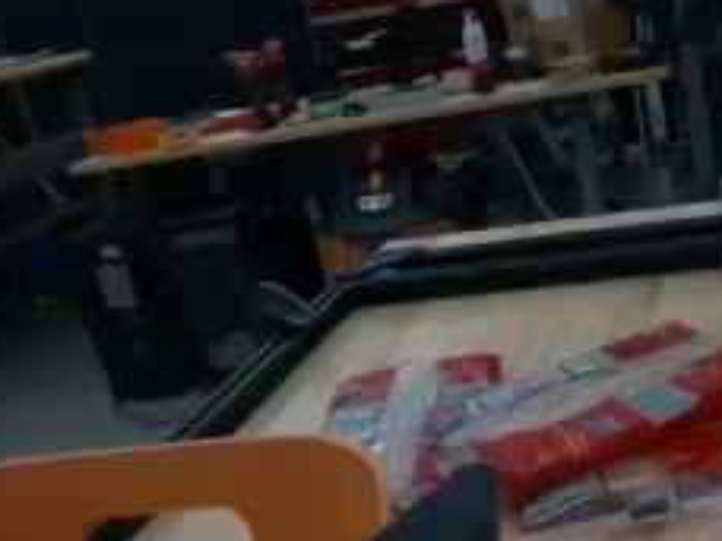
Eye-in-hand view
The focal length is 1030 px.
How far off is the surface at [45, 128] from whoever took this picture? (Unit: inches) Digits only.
200.8
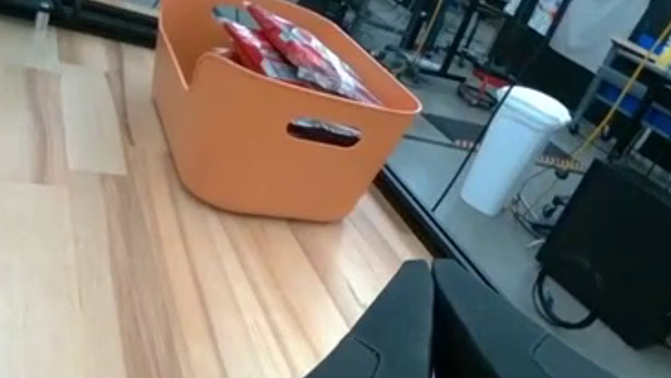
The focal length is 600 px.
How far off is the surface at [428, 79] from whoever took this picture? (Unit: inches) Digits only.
205.1
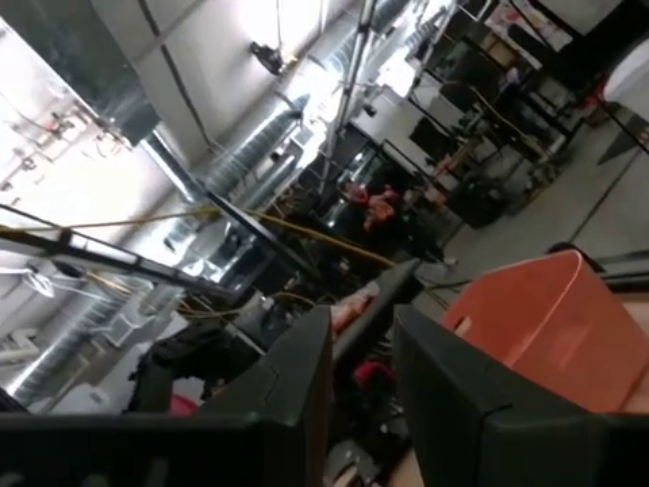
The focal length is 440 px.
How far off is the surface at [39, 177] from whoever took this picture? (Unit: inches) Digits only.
119.1
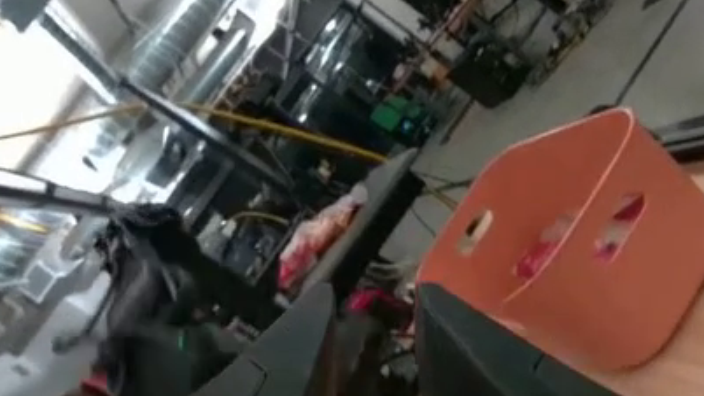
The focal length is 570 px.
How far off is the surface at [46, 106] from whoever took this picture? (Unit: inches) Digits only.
154.3
